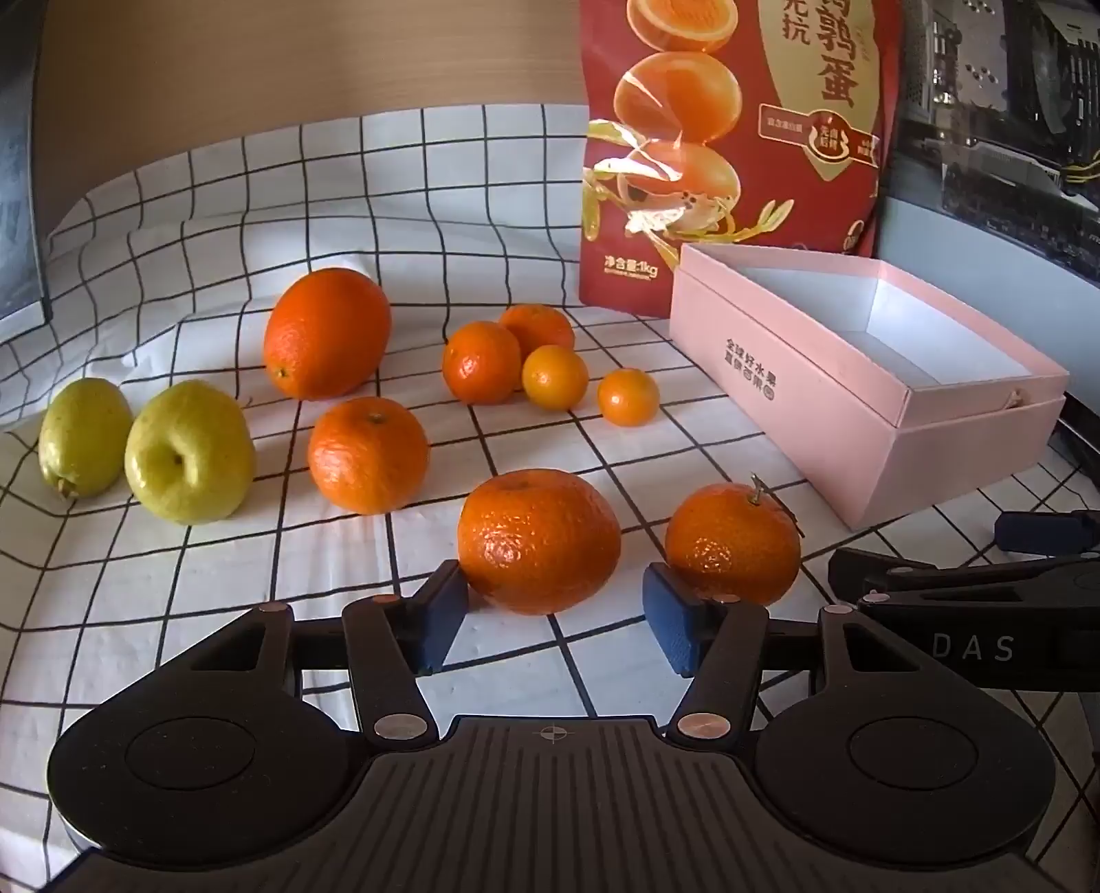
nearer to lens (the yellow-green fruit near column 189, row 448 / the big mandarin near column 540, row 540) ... The big mandarin.
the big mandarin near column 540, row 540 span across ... 4.7 cm.
